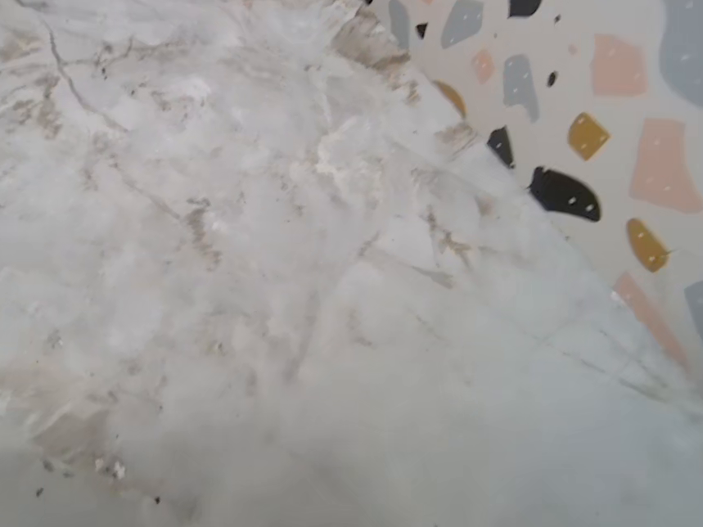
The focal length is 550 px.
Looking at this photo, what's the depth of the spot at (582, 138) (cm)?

It's 31.8 centimetres away.

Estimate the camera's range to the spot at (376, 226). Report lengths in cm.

I'd estimate 24.2 centimetres.

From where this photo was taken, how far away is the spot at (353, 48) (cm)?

About 32.9 centimetres from the camera.

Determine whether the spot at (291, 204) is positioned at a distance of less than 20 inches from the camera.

yes

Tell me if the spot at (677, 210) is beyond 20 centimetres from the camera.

yes

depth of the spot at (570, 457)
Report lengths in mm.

199 millimetres from the camera.

